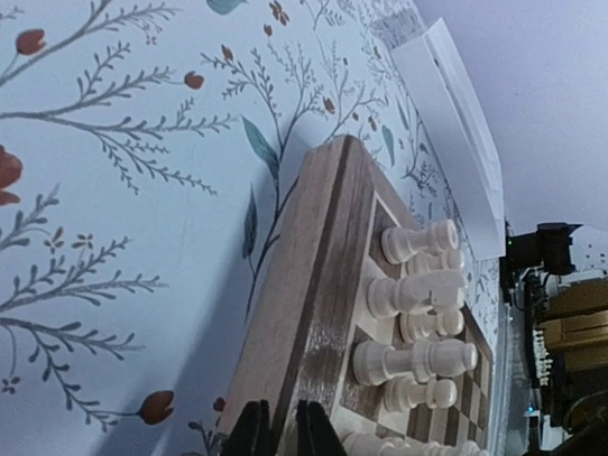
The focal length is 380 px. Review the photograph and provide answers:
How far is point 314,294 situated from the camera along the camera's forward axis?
0.121 meters

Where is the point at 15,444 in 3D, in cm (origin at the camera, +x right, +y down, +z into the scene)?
(-6.5, 5.1, 6.0)

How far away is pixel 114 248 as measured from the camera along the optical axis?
9.5 centimetres

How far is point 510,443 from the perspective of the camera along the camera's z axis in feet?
1.655

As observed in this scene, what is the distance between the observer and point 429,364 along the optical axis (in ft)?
0.382

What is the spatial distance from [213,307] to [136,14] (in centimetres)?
10.7

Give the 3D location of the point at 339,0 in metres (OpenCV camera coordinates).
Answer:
(0.030, -0.182, 0.269)

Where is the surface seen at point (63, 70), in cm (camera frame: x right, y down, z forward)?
(-6.9, -4.6, 8.9)

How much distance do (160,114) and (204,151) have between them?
2.0cm

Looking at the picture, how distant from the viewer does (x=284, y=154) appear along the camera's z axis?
0.543 ft

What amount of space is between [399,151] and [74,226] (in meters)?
0.247

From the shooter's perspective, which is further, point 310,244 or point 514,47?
point 514,47

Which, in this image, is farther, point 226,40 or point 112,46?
point 226,40

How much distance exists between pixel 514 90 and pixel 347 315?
0.717 m

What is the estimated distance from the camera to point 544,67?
590 mm

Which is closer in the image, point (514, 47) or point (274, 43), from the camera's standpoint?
point (274, 43)

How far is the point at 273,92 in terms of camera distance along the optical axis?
0.552ft

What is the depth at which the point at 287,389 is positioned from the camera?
10.2 centimetres

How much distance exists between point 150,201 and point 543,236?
0.662 metres

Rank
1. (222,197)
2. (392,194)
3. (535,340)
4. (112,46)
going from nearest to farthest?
1. (112,46)
2. (222,197)
3. (392,194)
4. (535,340)

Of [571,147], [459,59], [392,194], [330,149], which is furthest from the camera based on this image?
[571,147]

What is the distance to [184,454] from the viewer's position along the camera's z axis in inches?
3.78

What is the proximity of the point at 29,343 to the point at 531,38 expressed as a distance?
0.788 m
